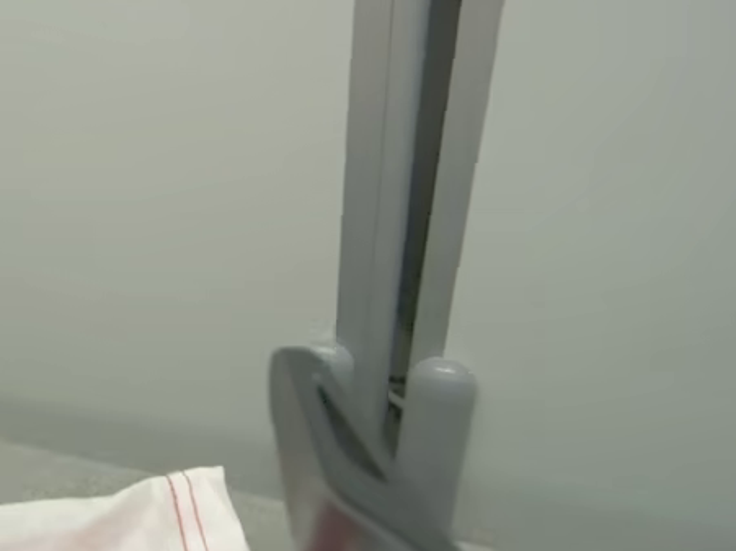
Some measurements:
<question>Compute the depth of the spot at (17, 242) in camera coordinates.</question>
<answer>51.0 cm</answer>
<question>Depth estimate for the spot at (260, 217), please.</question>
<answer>48.2 cm</answer>
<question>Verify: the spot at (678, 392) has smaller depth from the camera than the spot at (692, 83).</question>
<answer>no</answer>
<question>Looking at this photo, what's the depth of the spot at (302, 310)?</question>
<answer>50.8 cm</answer>
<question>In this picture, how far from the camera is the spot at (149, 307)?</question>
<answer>52.1 cm</answer>
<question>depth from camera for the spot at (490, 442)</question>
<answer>53.8 cm</answer>
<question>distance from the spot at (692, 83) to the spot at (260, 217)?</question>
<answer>21.8 cm</answer>
